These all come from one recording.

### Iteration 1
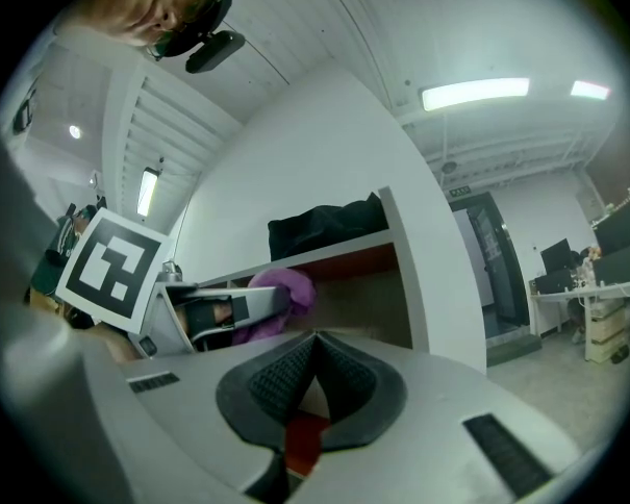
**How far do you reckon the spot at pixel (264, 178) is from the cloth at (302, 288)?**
524 mm


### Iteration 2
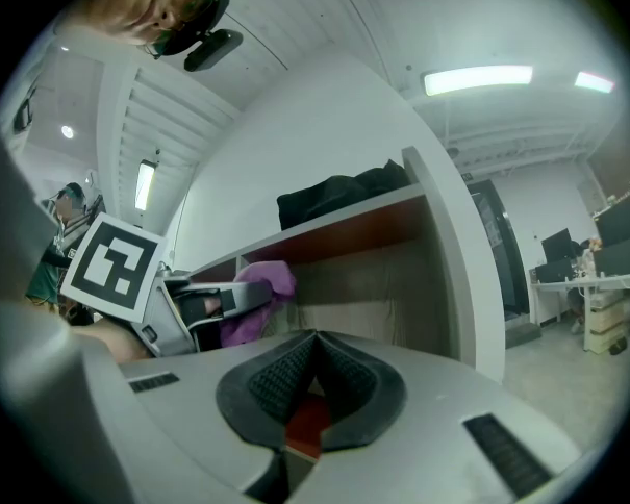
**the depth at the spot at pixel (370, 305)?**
239 mm

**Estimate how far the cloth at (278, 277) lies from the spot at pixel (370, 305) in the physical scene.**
154 mm

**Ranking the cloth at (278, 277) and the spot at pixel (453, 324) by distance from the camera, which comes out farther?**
the cloth at (278, 277)

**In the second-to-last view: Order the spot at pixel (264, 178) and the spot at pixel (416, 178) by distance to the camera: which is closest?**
the spot at pixel (416, 178)

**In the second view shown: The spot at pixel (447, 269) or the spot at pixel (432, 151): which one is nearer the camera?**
the spot at pixel (447, 269)

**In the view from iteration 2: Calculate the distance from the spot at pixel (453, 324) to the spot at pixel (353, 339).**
82 mm

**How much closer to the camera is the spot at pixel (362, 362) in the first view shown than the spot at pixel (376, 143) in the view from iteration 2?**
225 mm

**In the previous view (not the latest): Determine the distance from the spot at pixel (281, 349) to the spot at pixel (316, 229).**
159 mm

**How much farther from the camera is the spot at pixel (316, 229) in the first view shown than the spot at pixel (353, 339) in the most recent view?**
122 mm

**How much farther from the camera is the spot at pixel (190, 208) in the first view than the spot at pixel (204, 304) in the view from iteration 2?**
1257 mm

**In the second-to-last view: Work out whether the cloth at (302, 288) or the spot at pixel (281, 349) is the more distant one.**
the cloth at (302, 288)

